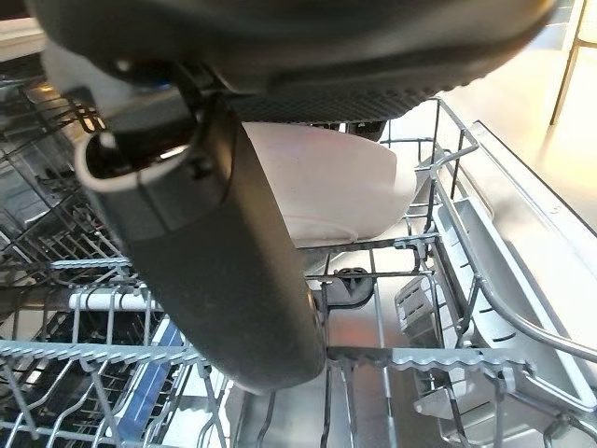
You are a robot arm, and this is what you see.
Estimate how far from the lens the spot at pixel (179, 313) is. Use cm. 6.9 cm.
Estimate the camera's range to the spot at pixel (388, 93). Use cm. 6.0 cm.
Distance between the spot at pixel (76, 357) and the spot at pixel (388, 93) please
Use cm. 18.9 cm.
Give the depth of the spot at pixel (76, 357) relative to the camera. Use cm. 14.9 cm.
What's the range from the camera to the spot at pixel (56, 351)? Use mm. 149 mm.
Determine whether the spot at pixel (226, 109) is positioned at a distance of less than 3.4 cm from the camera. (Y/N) N.
